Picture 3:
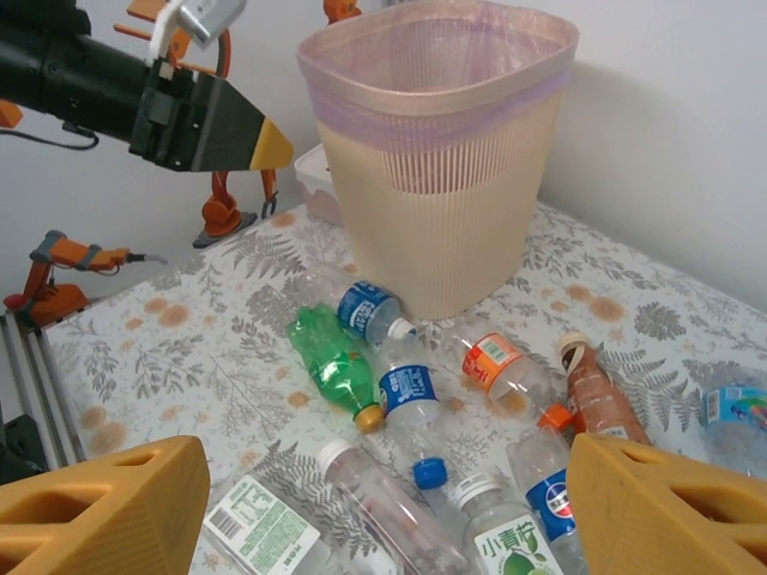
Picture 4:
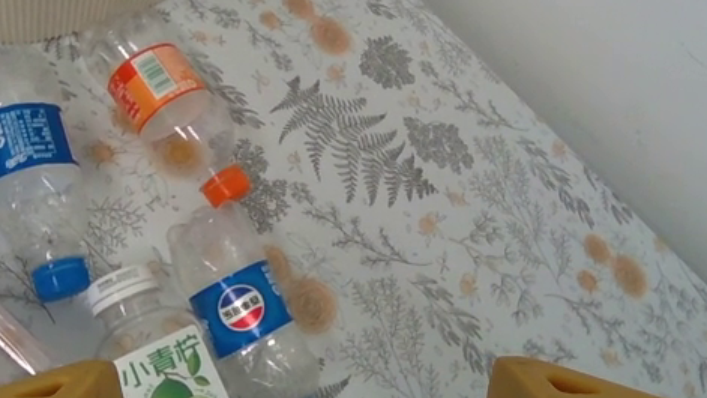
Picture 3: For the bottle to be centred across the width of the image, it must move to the left.
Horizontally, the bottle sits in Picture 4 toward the left.
